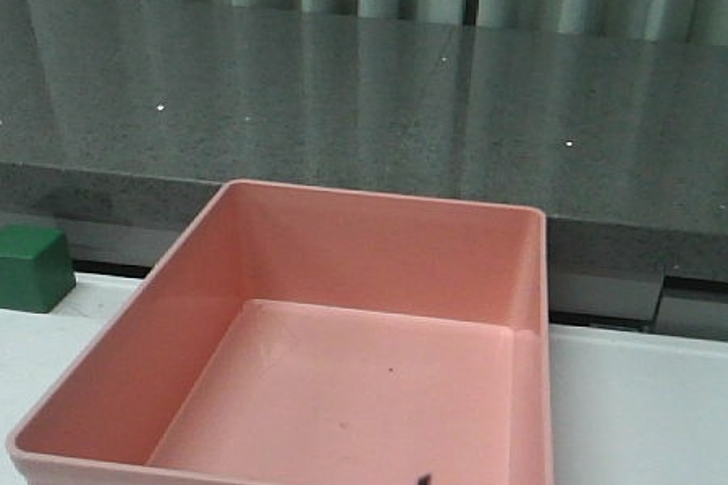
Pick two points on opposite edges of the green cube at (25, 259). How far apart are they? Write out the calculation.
Actual span ~ 6.6 cm
Edges: (25, 227), (25, 311)
Span in pixels = 311 - 227 = 84 px
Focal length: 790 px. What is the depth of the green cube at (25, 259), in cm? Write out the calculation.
Distance from the camera = focal length * actual span / span in pixels = 790 * 6.6 / 84 = 62.1 cm
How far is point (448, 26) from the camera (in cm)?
110.3
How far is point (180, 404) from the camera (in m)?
0.526
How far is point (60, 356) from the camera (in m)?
0.577
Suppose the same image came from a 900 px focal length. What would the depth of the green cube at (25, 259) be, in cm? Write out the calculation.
Distance from the camera = focal length * actual span / span in pixels = 900 * 6.6 / 84 = 70.7 cm
